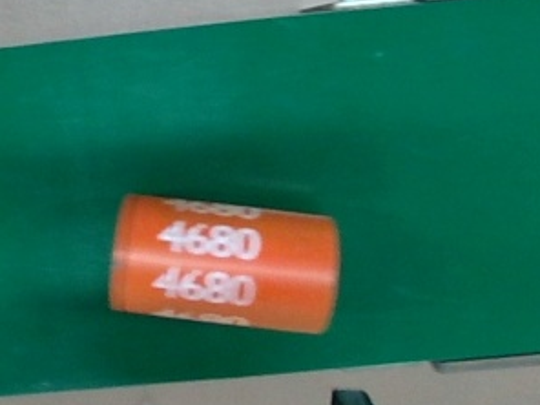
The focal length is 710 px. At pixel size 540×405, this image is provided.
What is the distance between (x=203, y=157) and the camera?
0.926ft

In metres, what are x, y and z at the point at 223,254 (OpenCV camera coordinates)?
(-0.017, 0.018, 0.251)

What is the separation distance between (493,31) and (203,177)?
0.415 feet

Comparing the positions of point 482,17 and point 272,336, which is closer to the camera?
point 482,17

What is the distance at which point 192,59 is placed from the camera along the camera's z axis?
0.892ft

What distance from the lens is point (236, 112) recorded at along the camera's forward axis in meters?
0.279

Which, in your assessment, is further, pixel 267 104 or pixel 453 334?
pixel 453 334

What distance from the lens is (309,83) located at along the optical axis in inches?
10.99

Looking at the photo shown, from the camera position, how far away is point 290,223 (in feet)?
0.866

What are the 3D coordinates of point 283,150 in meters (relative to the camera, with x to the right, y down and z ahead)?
(0.005, -0.021, 0.285)

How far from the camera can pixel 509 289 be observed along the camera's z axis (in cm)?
31.1

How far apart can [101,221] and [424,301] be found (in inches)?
5.43

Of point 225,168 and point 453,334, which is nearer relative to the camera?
point 225,168

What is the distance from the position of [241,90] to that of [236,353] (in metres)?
0.111

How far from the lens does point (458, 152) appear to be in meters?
0.294

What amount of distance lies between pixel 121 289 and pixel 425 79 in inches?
5.62

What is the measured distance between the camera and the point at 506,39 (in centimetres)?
28.4
